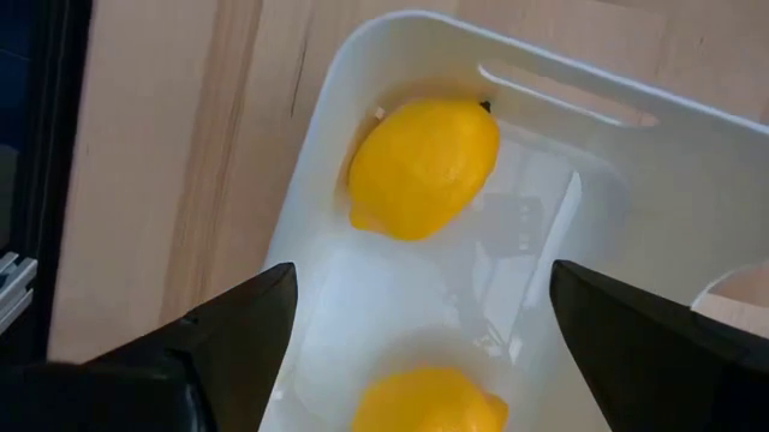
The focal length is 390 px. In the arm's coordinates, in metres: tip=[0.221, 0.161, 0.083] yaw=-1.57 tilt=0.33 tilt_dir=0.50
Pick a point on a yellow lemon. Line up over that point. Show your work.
Yellow lemon: at (425, 156)
Where the gripper would land: (431, 242)
Error right in the image ≈ 0.000 m
Error up in the image ≈ 0.038 m
Image right, in the arm's axes = (cos(yaw), sin(yaw)) = (cos(-1.57), sin(-1.57)) = (0.001, -1.000)
Image up, in the arm's axes = (-sin(yaw), cos(yaw)) = (1.000, 0.001)
Move = error right × image right + error up × image up = 0.000 × (0.001, -1.000) + 0.038 × (1.000, 0.001) = (0.038, 0.000) m
New position = tip + move = (0.221, 0.161) + (0.038, 0.000) = (0.259, 0.161) m
Distance to move = √(0.038² + 0.000²) = 0.038 m
Lined up before moving (within 0.02 m)? 0.038 ≥ 0.02, so no
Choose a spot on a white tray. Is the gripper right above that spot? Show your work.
White tray: at (637, 202)
Where the gripper would land: (431, 242)
Error right in the image ≈ 0.095 m
Error up in the image ≈ 0.021 m
Image right, in the arm's axes = (cos(yaw), sin(yaw)) = (cos(-1.57), sin(-1.57)) = (0.001, -1.000)
Image up, in the arm's axes = (-sin(yaw), cos(yaw)) = (1.000, 0.001)
Move = error right × image right + error up × image up = 0.095 × (0.001, -1.000) + 0.021 × (1.000, 0.001) = (0.021, -0.095) m
New position = tip + move = (0.221, 0.161) + (0.021, -0.095) = (0.242, 0.066) m
Distance to move = √(0.021² + (-0.095)²) = 0.097 m
Lined up (within 0.02 m)? 0.097 ≥ 0.02, so no
